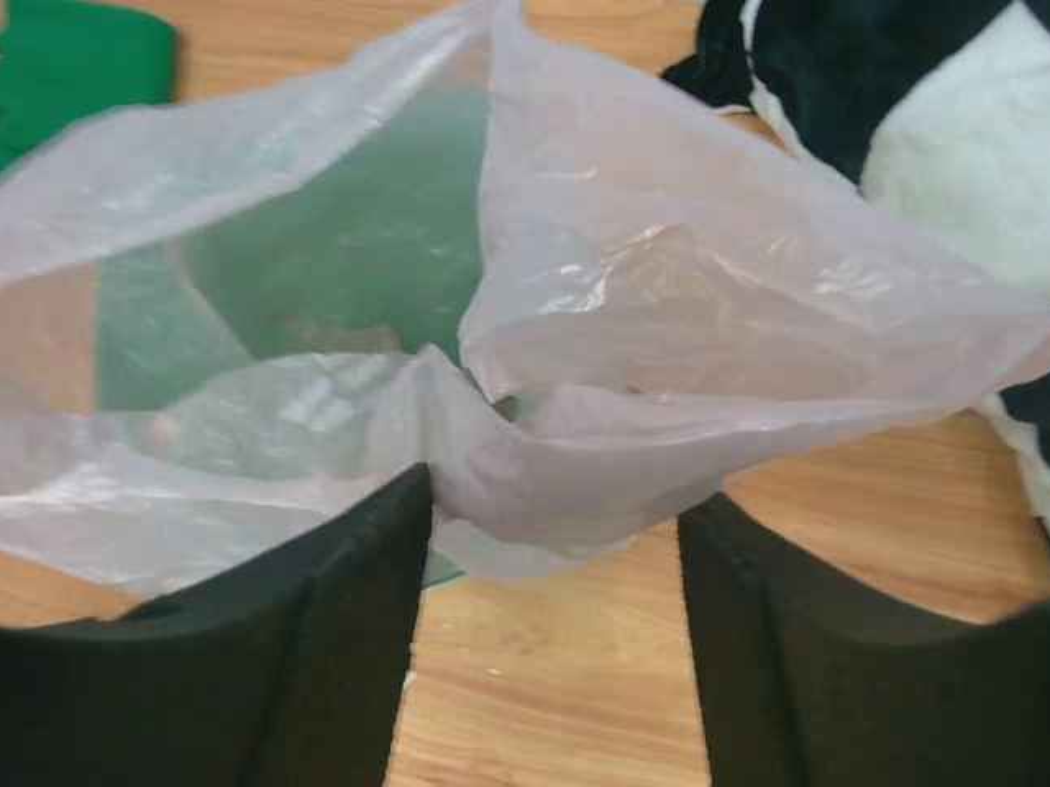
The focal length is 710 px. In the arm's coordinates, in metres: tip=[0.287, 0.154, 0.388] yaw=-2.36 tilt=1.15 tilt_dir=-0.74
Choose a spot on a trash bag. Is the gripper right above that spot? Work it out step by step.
Trash bag: pixel (450, 258)
Going straight down, the gripper lands at: (552, 482)
Error right in the image ≈ -0.092 m
Error up in the image ≈ 0.160 m
Image right, in the arm's axes = (cos(yaw), sin(yaw)) = (cos(-2.36), sin(-2.36)) = (-0.710, -0.704)
Image up, in the arm's axes = (-sin(yaw), cos(yaw)) = (0.704, -0.710)
Move = error right × image right + error up × image up = -0.092 × (-0.710, -0.704) + 0.160 × (0.704, -0.710) = (0.178, -0.049) m
Goal = tip + move = (0.287, 0.154) + (0.178, -0.049) = (0.465, 0.105) m
Length of the move = √(0.178² + (-0.049)²) = 0.185 m
Lined up (within 0.02 m)? 0.185 ≥ 0.02, so no
